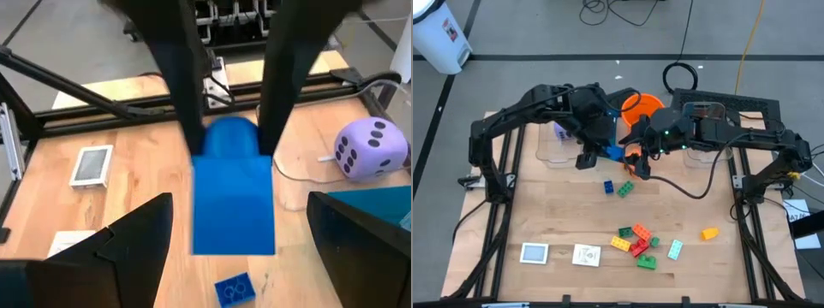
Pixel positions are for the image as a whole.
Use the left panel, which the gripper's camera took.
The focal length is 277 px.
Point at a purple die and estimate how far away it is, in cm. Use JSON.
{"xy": [370, 147], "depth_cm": 41.4}
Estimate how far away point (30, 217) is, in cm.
48.8
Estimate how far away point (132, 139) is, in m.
0.588
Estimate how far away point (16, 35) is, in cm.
282.1
